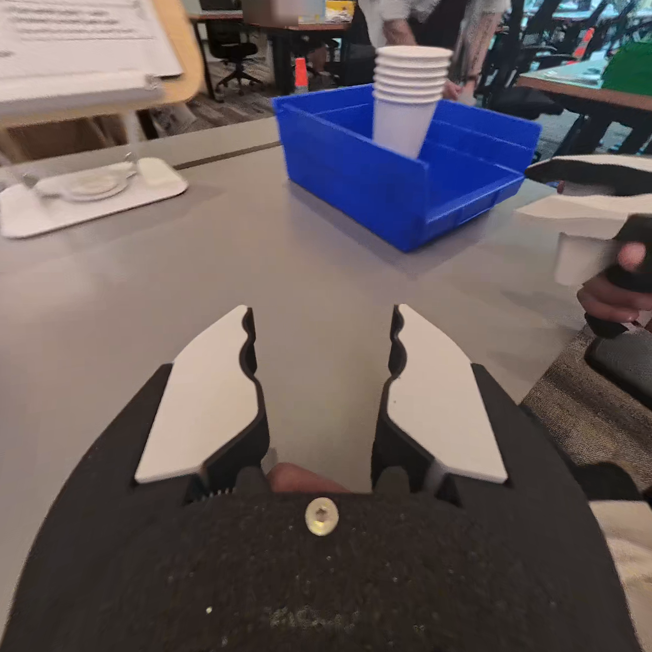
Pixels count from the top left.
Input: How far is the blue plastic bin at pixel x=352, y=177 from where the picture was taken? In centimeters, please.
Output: 32.7 centimeters or so.
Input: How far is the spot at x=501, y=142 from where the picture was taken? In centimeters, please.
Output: 36.4 centimeters or so.
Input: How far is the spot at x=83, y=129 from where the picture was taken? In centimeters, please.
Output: 128.7 centimeters or so.
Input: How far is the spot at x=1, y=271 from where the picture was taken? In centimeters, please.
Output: 29.5 centimeters or so.
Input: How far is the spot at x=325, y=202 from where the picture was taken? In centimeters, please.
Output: 40.6 centimeters or so.
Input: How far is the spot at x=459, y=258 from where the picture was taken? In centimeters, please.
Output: 32.5 centimeters or so.
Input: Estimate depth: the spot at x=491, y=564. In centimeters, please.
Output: About 4.3 centimeters from the camera.
